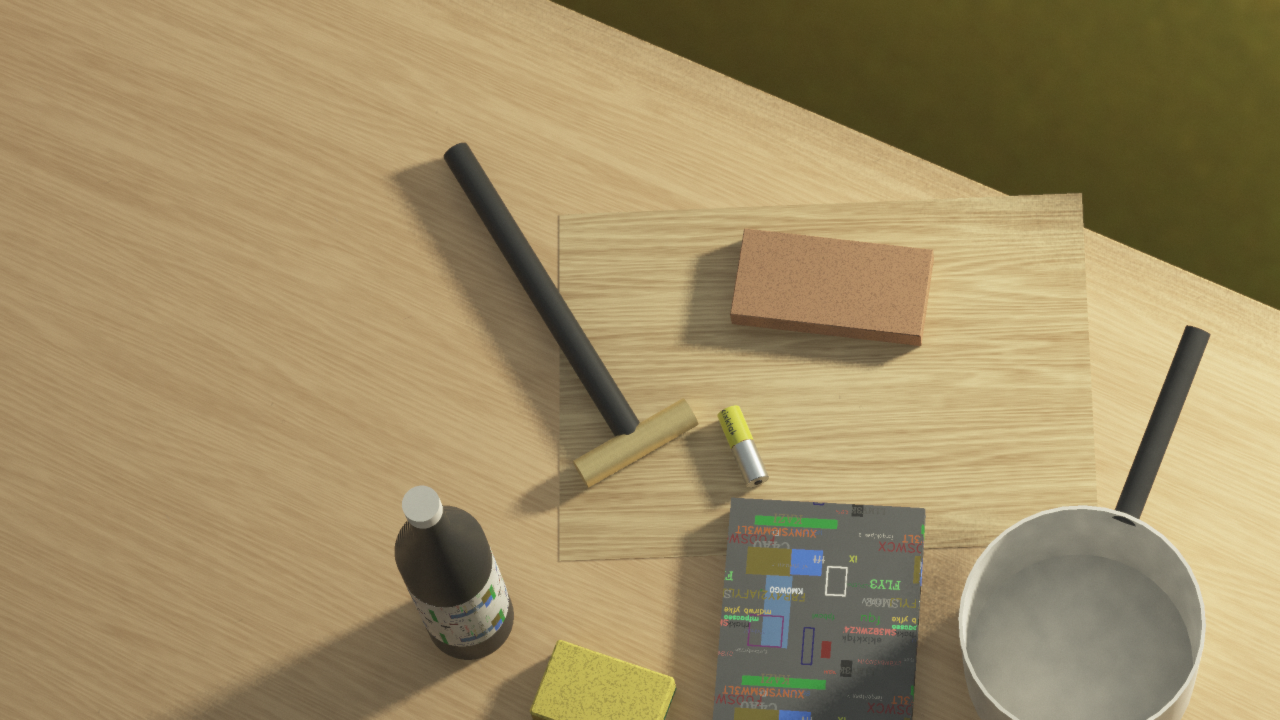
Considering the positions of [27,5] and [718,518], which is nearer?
[718,518]

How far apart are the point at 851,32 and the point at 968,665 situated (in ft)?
3.154

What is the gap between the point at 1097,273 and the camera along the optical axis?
346.1 cm

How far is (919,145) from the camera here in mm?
4174

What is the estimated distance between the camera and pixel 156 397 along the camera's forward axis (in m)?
3.498

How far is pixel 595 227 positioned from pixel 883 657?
0.479 metres

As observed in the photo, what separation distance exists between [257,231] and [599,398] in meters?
0.358

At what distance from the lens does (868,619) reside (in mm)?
3342

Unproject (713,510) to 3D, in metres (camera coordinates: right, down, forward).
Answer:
(0.063, 0.129, 3.414)

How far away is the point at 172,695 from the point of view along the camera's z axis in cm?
339.8

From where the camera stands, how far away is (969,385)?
3434 millimetres

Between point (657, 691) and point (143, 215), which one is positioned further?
point (143, 215)

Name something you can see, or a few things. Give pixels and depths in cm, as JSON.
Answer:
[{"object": "bottle", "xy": [452, 577], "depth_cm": 320.2}, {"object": "box", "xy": [832, 287], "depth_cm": 345.2}]

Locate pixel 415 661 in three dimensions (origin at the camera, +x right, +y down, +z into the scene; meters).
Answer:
(-0.192, 0.257, 3.390)

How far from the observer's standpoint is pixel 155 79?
3.610 m

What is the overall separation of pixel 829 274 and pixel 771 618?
0.316 m

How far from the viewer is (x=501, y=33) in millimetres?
3596
